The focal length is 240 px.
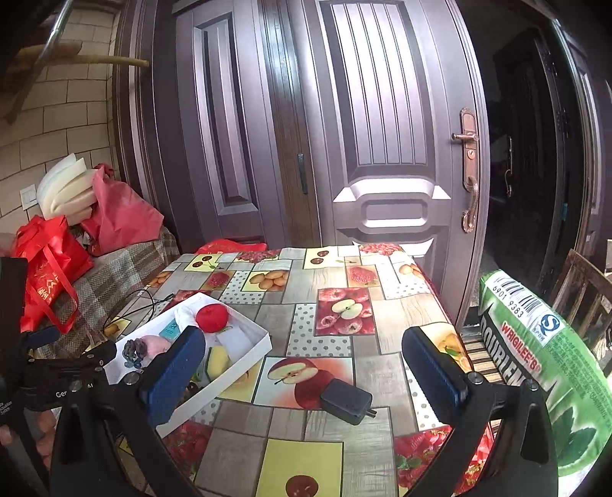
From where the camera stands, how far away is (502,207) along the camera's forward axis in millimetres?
1623

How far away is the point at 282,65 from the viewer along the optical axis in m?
0.62

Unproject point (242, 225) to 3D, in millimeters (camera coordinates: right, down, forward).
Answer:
(-284, -156, 1071)

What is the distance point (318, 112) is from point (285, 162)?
26.2 centimetres

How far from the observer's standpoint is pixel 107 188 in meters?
0.57

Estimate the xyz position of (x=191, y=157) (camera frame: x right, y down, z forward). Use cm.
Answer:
(-52.9, -48.3, 95.4)

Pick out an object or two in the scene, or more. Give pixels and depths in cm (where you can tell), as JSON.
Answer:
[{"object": "green Doublemint pillow", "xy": [543, 367]}, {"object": "black adapter", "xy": [346, 400], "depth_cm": 26.9}, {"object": "tray", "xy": [256, 350], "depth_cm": 37.8}]

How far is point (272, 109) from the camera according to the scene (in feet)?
2.30

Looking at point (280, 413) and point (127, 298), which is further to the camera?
point (127, 298)

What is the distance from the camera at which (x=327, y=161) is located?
0.89m

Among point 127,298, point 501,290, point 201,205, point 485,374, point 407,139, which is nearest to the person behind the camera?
point 485,374

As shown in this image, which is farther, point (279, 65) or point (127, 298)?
point (127, 298)

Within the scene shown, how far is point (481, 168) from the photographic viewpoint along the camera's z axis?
73.5 centimetres

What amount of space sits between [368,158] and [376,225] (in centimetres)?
28.7

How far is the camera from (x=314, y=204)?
0.84m

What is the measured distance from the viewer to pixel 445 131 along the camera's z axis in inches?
28.56

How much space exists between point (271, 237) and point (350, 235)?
0.35 meters

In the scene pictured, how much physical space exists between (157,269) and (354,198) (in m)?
0.84
